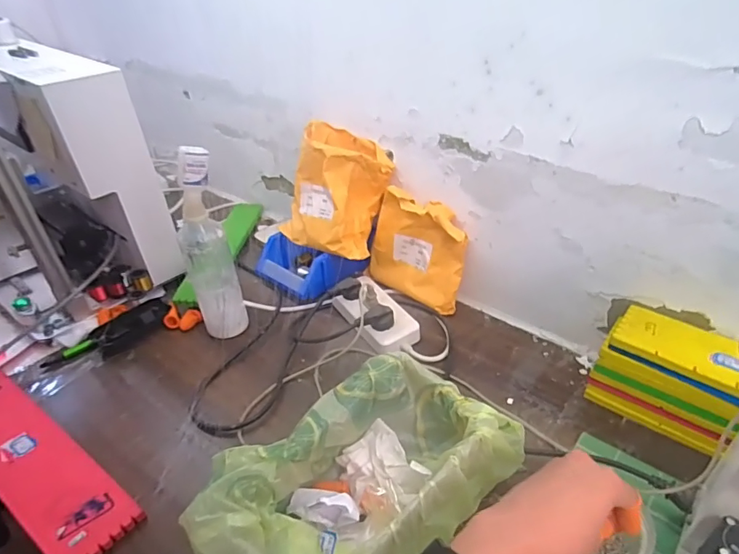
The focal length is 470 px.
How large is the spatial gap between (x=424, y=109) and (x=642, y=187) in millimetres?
306

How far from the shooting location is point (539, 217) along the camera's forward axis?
0.615 meters

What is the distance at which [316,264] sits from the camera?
766mm

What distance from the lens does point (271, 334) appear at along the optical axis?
2.360ft

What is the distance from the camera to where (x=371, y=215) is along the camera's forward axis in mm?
780

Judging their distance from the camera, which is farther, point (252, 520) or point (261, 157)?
point (261, 157)

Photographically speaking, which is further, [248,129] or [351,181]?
[248,129]

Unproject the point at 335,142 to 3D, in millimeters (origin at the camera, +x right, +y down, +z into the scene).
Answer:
(-52, -217, 782)

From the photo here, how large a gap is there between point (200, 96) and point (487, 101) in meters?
0.649

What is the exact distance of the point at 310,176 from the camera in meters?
0.759

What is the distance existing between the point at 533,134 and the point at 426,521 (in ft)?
1.492

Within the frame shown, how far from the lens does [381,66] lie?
2.239 feet

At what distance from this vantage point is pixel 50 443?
1.924 ft

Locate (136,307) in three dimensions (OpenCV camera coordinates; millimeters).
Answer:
(-362, 50, 776)

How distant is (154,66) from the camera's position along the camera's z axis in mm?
1082

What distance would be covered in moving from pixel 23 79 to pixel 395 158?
1.564ft

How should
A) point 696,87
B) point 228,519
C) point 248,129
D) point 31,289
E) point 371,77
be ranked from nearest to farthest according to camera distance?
1. point 228,519
2. point 696,87
3. point 371,77
4. point 31,289
5. point 248,129

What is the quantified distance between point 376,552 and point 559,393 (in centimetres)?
34.6

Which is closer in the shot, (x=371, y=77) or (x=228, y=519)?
(x=228, y=519)

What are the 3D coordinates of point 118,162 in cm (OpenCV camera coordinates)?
(-35.2, -16.2, 71.1)

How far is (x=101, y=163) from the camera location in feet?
2.273

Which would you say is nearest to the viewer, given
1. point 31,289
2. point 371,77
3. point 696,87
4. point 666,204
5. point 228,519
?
point 228,519

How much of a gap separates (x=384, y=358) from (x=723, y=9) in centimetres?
46.4
